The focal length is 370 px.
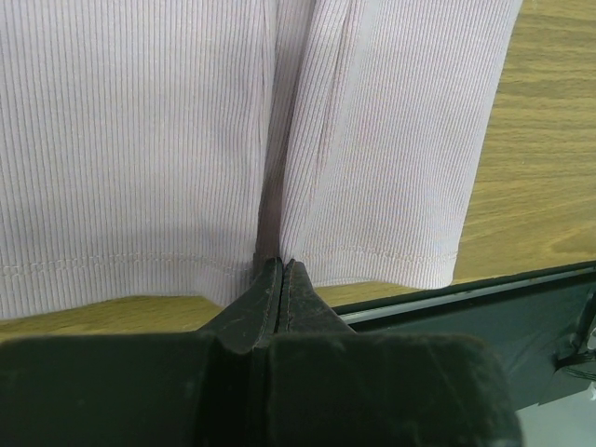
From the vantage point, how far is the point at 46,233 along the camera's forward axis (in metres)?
0.122

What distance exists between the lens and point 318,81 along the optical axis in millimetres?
127

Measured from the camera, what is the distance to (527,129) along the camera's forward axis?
0.610ft

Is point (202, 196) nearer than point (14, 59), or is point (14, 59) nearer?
point (14, 59)

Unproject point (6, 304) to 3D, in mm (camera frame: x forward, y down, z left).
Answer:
(126, 27, 103)

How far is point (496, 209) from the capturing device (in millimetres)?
202

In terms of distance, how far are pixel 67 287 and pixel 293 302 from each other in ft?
0.299

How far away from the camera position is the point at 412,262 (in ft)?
0.554

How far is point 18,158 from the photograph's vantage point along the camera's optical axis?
109 mm

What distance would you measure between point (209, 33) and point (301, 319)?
3.69 inches

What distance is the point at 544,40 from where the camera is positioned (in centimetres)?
16.7

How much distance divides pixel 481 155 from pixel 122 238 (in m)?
0.170

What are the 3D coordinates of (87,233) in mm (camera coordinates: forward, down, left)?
(129, 2, 76)

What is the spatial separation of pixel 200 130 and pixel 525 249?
20.7 cm

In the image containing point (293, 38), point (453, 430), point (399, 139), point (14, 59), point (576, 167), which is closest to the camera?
point (453, 430)

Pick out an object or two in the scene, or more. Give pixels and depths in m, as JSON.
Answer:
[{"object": "ribbed pink fabric", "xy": [140, 140], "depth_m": 0.123}]

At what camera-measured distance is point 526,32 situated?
162mm

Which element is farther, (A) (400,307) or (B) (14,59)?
(A) (400,307)
